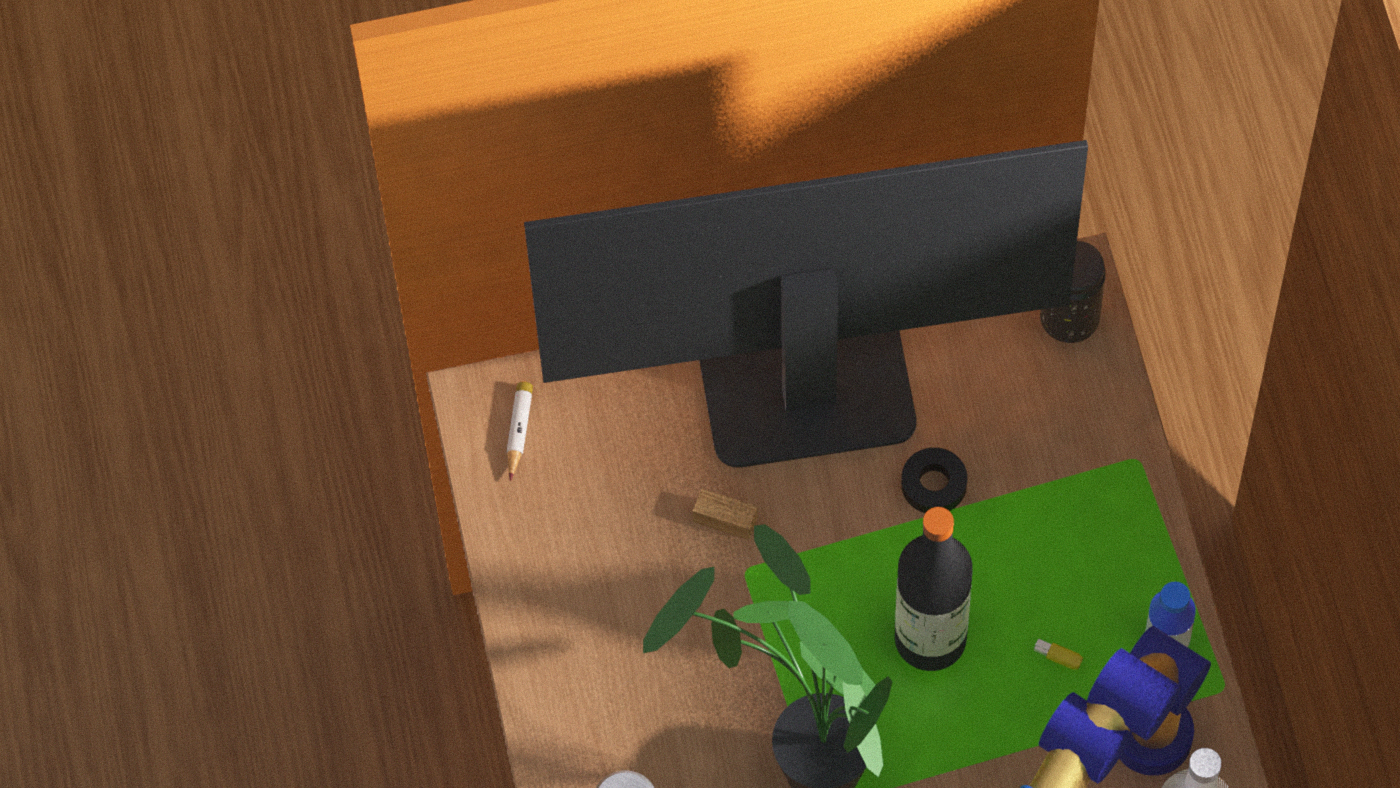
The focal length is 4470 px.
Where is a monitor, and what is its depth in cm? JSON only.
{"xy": [806, 289], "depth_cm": 457.6}
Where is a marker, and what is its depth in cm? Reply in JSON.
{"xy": [518, 425], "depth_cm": 480.6}
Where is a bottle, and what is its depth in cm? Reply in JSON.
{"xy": [933, 595], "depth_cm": 451.8}
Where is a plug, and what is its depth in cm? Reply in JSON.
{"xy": [1059, 654], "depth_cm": 468.3}
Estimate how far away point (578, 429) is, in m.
4.822
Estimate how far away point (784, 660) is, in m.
4.385
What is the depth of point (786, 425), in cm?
480.8
